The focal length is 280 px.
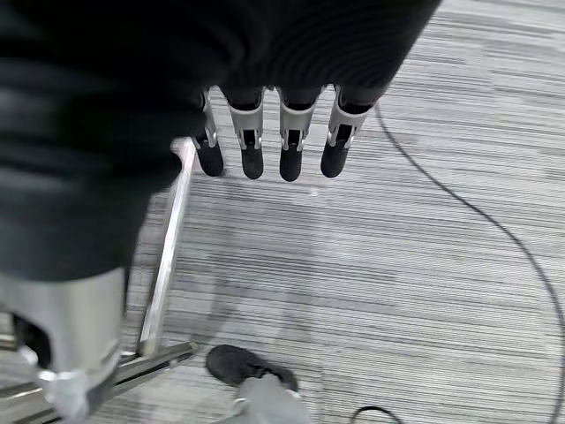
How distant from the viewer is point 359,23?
0.213 ft

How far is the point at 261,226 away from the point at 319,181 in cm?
17.6

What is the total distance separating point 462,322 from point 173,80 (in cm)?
68.4

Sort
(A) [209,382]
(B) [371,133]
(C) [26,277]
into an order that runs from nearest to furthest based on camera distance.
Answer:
(C) [26,277], (A) [209,382], (B) [371,133]

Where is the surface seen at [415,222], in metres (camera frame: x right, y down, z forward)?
(0.325, -0.007, 0.622)

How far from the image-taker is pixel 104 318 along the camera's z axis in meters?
0.078

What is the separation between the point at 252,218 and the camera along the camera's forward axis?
63.5 cm

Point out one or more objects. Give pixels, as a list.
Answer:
- table leg (165, 257)

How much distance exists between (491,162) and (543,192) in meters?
0.129

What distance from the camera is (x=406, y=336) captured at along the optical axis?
55.5cm

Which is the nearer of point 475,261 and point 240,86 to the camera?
point 240,86

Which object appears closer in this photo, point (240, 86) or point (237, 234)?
point (240, 86)

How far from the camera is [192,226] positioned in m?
0.632

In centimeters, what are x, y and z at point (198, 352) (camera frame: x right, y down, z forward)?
(-14.1, 25.3, 55.4)

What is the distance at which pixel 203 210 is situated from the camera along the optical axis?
2.115ft

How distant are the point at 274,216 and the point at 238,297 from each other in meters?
0.194

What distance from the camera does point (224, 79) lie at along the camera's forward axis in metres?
0.075

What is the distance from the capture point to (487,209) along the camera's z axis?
2.057ft
